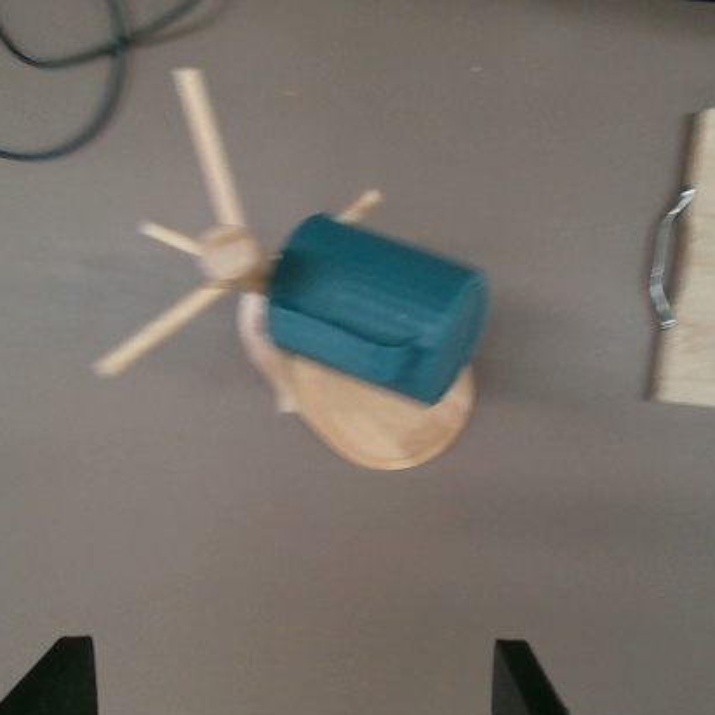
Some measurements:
Input: Determine if the end effector, advanced 10 centimeters along its pointing direction, would still be short of the cup at pixel (x=376, y=308). Write 1 for yes and 0 for no.
Output: 1
Input: need to line up on the cup at pixel (x=376, y=308), how much each way
Use cm.
Output: 2.9 centimeters to the right and 10.4 centimeters up in the end effector's frame.
